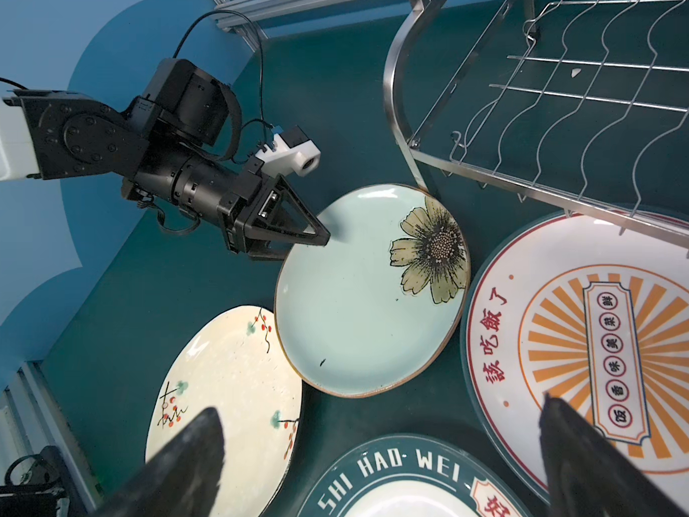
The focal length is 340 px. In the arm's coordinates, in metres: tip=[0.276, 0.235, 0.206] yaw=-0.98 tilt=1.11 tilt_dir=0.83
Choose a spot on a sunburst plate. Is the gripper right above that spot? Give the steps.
Sunburst plate: pixel (643, 360)
Going straight down, the gripper lands at: (483, 449)
Error right in the image ≈ 0.112 m
Error up in the image ≈ 0.044 m
Image right, in the arm's axes = (cos(yaw), sin(yaw)) = (cos(-0.98), sin(-0.98)) = (0.557, -0.830)
Image up, in the arm's axes = (-sin(yaw), cos(yaw)) = (0.830, 0.557)
Move = error right * image right + error up * image up = 0.112 * (0.557, -0.830) + 0.044 * (0.830, 0.557) = (0.099, -0.068) m
Target = tip + move = (0.276, 0.235) + (0.099, -0.068) = (0.375, 0.167) m
Length of the move = sqrt(0.099^2 + (-0.068)^2) = 0.120 m
Lined up (within 0.02 m)? 0.120 >= 0.02, so no
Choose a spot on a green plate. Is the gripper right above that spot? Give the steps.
Green plate: pixel (357, 312)
Going straight down, the gripper lands at: (483, 449)
Error right in the image ≈ -0.098 m
Error up in the image ≈ 0.108 m
Image right, in the arm's axes = (cos(yaw), sin(yaw)) = (cos(-0.98), sin(-0.98)) = (0.557, -0.830)
Image up, in the arm's axes = (-sin(yaw), cos(yaw)) = (0.830, 0.557)
Move = error right * image right + error up * image up = -0.098 * (0.557, -0.830) + 0.108 * (0.830, 0.557) = (0.035, 0.141) m
Target = tip + move = (0.276, 0.235) + (0.035, 0.141) = (0.311, 0.376) m
Length of the move = sqrt(0.035^2 + 0.141^2) = 0.145 m
Lined up (within 0.02 m)? 0.145 >= 0.02, so no
